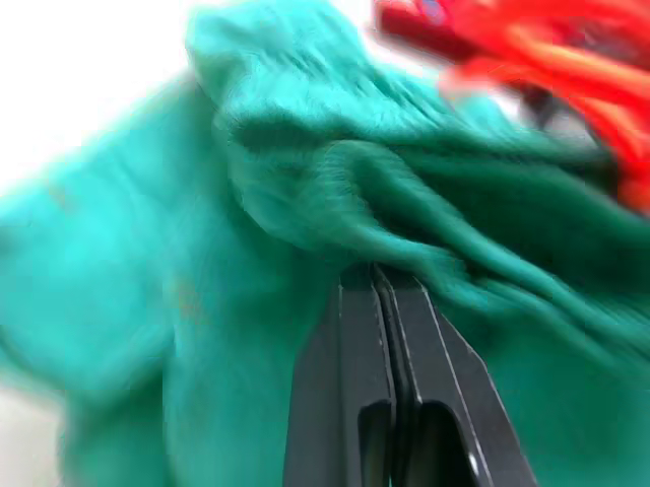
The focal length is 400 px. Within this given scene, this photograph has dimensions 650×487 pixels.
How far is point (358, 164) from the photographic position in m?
0.084

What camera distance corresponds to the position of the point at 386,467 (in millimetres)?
61

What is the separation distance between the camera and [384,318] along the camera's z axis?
7.2cm

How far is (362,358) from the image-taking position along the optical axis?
2.48 inches

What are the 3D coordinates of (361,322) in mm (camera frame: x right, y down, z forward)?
(7, 14, 69)

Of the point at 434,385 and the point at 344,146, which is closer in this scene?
the point at 434,385

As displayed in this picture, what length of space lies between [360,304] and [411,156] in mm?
36

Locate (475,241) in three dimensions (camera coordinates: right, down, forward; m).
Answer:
(0.031, 0.000, 0.081)

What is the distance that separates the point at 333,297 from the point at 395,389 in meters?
0.020

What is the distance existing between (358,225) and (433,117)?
0.104ft

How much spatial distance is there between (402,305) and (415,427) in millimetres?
21

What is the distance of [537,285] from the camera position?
0.077 meters

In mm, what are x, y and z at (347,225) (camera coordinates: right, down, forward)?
(5, -3, 79)

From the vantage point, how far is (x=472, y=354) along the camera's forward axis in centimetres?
6.5

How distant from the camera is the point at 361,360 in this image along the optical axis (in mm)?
63

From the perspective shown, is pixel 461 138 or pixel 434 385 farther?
pixel 461 138

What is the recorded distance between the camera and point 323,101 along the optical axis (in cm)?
9.3

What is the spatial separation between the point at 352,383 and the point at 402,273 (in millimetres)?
25

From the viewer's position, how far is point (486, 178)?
0.086 metres
